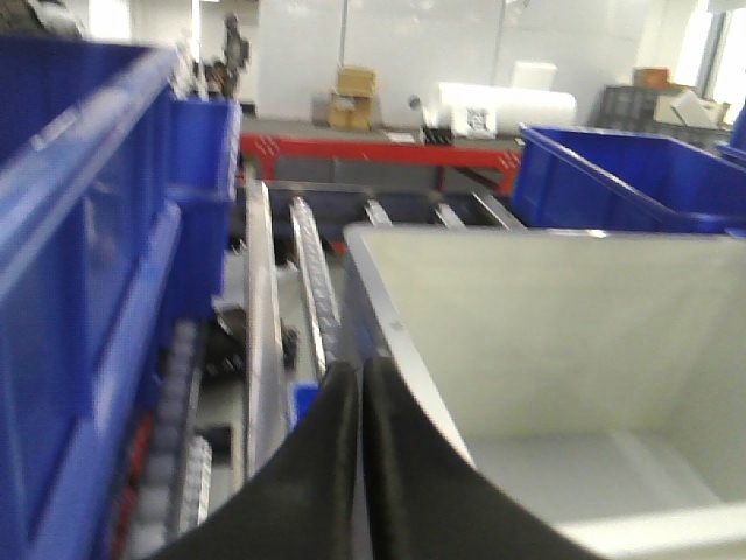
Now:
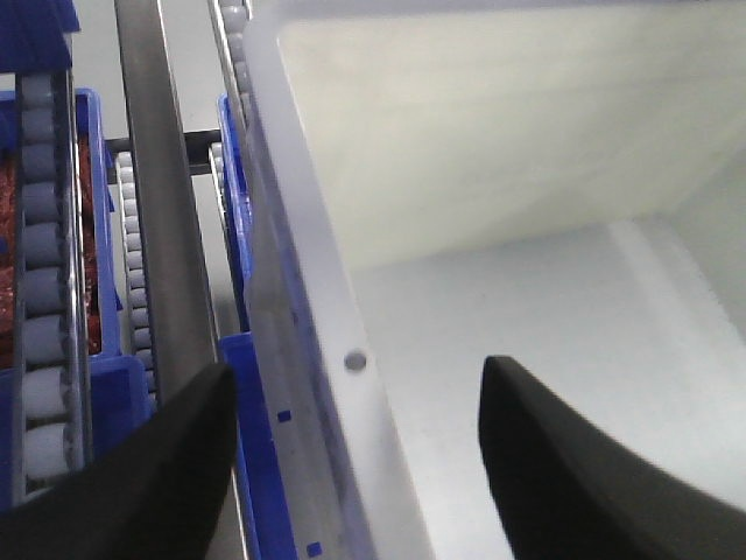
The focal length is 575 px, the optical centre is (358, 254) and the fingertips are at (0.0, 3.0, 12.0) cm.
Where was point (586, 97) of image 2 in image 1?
[549, 296]
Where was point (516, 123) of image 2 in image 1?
[505, 310]
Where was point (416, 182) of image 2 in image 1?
[444, 348]
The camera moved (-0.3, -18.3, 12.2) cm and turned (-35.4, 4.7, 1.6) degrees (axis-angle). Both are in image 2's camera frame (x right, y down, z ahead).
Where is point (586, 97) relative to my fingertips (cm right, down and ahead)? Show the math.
Same point in image 1: (549, 296)
Lens distortion: small
Without the rotation = (549, 296) rotated by (35.4, -4.7, -1.6) degrees = (519, -97)
Disparity in y = -97 - 97 = -194 px
Pixels from centre = -97 - 254 = -351 px
Depth = (focal length · move down - pixels from centre · move ahead) / disparity = (575 · (-18.3) - (-351) · 12.2) / (-194) = (-10522.5 - (-4282.2)) / (-194) = -6240.3 / (-194) = 32.2 cm
Right of the camera = (x - centre x) · depth / focal length = (586 - 358) · 32.2 / 575 = 12.8 cm
Down from the camera = (y - centre y) · depth / focal length = (97 - 254) · 32.2 / 575 = -8.8 cm
From the fingertips = (right, down, depth) - fingertips = (12.8, -8.8, 32.2) - (0.0, 3.0, 12.0) = (12.8, -11.8, 20.2) cm
Between the fingers? no
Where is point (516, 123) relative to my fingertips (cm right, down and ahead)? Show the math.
Same point in image 1: (505, 310)
Lens distortion: small
Without the rotation = (505, 310) rotated by (35.4, -4.7, -1.6) degrees = (468, -78)
Disparity in y = -78 - 123 = -201 px
Pixels from centre = -78 - 254 = -332 px
Depth = (focal length · move down - pixels from centre · move ahead) / disparity = (575 · (-18.3) - (-332) · 12.2) / (-201) = (-10522.5 - (-4050.4)) / (-201) = -6472.1 / (-201) = 32.2 cm
Right of the camera = (x - centre x) · depth / focal length = (516 - 358) · 32.2 / 575 = 8.8 cm
Down from the camera = (y - centre y) · depth / focal length = (123 - 254) · 32.2 / 575 = -7.3 cm
From the fingertips = (right, down, depth) - fingertips = (8.8, -7.3, 32.2) - (0.0, 3.0, 12.0) = (8.8, -10.3, 20.2) cm
Between the fingers? no
